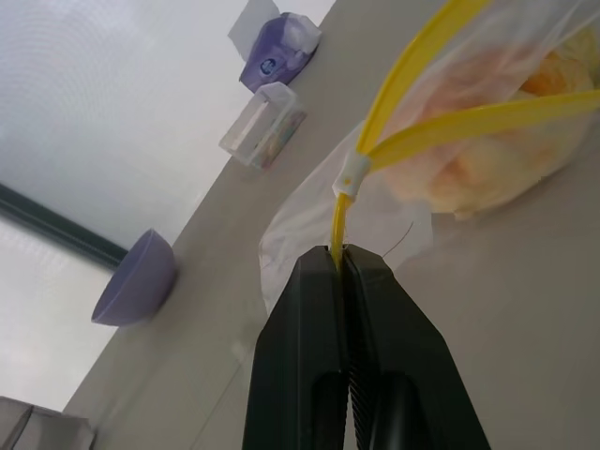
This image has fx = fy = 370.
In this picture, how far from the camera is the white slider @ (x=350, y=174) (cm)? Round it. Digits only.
9
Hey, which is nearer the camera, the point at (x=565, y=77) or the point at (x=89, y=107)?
point at (x=565, y=77)
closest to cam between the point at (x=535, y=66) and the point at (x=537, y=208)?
point at (x=535, y=66)
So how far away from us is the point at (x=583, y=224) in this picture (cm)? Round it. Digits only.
13
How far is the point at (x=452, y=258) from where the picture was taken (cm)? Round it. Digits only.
16
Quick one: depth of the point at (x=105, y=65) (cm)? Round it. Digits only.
71
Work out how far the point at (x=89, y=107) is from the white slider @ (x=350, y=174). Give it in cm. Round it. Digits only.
81
